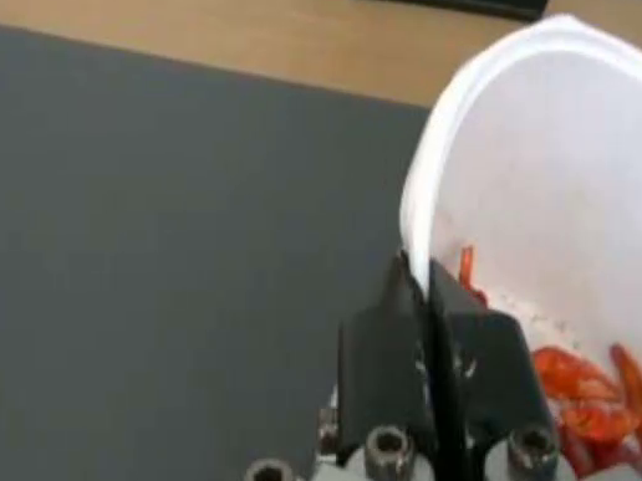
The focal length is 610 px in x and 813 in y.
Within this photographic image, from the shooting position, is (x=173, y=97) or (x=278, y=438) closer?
(x=278, y=438)

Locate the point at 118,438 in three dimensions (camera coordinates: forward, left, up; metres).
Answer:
(0.242, 0.079, -0.059)

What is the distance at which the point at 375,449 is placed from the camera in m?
0.096

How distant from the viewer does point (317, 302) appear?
30.9cm

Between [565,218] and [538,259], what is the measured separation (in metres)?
0.017

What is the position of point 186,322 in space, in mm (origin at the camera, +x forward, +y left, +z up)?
(283, 61, -29)

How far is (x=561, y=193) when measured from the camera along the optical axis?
242 millimetres

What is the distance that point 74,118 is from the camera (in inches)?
13.53

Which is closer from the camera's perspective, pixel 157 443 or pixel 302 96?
pixel 157 443

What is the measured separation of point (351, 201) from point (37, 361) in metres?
0.180

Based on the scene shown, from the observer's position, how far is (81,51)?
382 mm

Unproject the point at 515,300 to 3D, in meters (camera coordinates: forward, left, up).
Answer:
(0.254, -0.084, -0.019)

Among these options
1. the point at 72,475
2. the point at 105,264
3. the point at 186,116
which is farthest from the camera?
the point at 186,116

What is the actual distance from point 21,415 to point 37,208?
90 mm

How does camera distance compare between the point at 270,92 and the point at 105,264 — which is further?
the point at 270,92

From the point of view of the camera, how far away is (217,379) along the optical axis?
268mm

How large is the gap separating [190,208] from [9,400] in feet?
0.384

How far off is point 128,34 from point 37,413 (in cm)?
22.7

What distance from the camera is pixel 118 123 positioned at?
35.0 centimetres

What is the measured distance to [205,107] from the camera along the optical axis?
38.0 cm

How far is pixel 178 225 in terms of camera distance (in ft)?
1.040

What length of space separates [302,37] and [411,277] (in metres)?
0.343

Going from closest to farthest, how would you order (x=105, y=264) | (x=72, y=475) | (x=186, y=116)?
(x=72, y=475)
(x=105, y=264)
(x=186, y=116)
